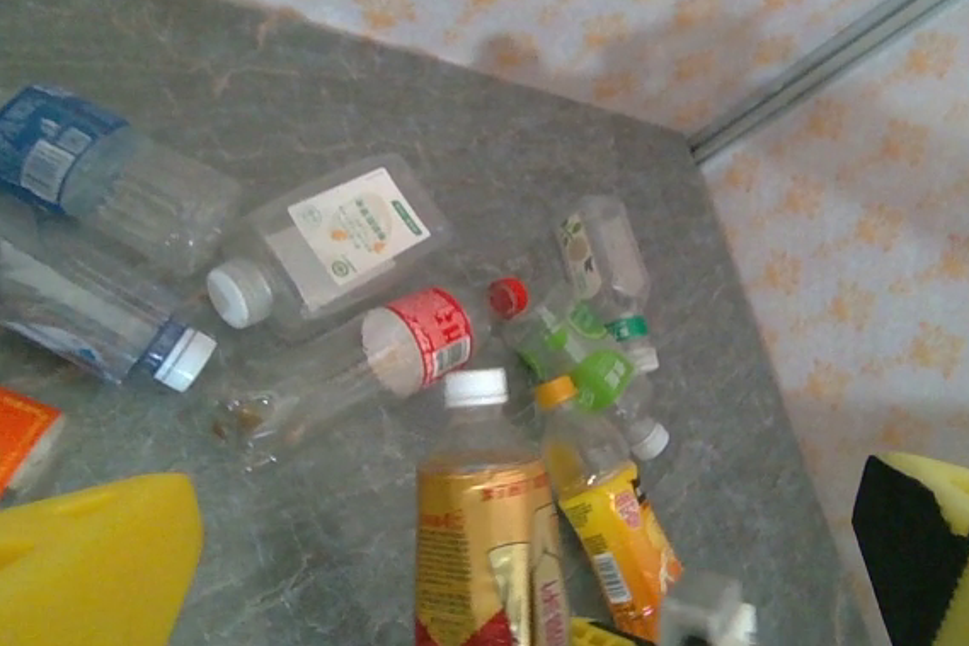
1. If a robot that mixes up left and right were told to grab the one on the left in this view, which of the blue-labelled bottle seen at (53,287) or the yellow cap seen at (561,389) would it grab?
the yellow cap
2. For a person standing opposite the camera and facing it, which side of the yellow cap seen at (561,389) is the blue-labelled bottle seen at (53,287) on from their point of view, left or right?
right
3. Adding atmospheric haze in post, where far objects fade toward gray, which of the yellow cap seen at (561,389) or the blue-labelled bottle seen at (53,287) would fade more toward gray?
the yellow cap
